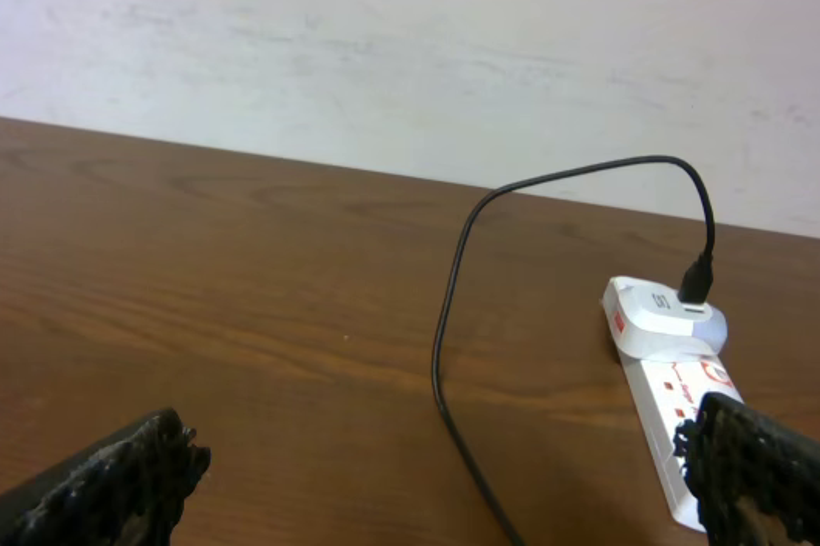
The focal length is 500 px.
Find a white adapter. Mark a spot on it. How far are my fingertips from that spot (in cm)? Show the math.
Where the fingertips would meet: at (425, 449), depth ≈ 9.5 cm
White adapter: at (670, 334), depth ≈ 32.9 cm
Forward = object depth − fingertip depth = 32.9 − 9.5 = 23.4 cm
Right of the fingertips ≈ 16.0 cm
Down from the fingertips ≈ 1.1 cm
Straight-line distance = √(forward² + right² + down²) = √(23.4² + 16.0² + 1.1²) = 28.4 cm
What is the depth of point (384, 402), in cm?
30.9
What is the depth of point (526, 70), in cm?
54.5
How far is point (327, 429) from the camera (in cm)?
28.8
